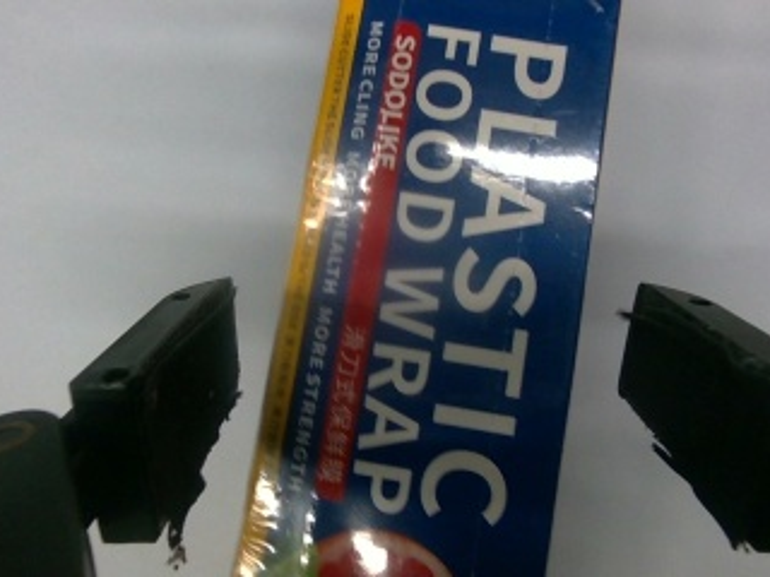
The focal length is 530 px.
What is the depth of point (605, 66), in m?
0.094
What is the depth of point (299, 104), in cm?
15.3
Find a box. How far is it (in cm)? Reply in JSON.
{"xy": [405, 477], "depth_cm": 8.9}
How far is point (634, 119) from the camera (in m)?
0.145
